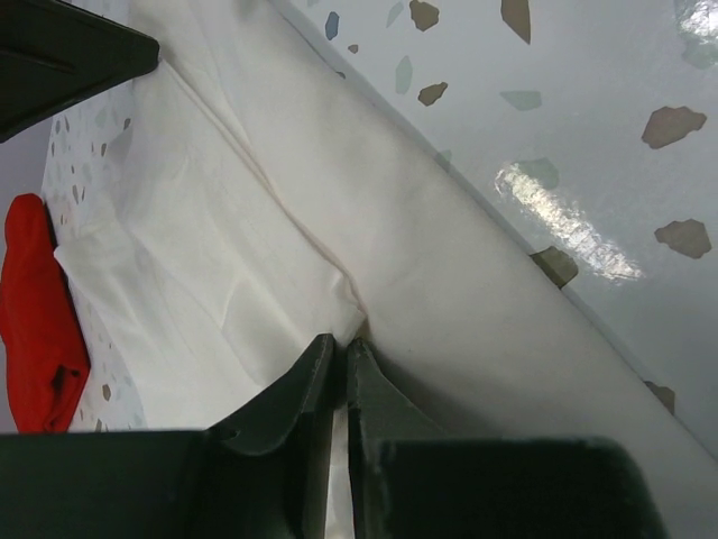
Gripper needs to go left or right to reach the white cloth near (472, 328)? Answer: Relative to the end effector, the white cloth near (472, 328) falls on the right.
